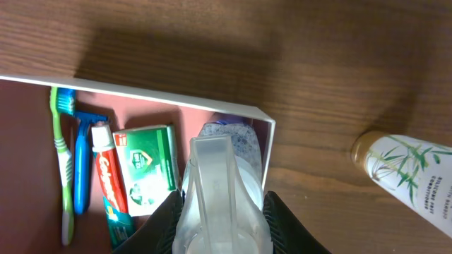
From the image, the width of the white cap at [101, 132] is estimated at 0.7 inches.
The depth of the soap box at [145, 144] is 8.3 inches.
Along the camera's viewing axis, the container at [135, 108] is 9.1 inches out.
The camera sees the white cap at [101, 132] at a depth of 8.7 inches.
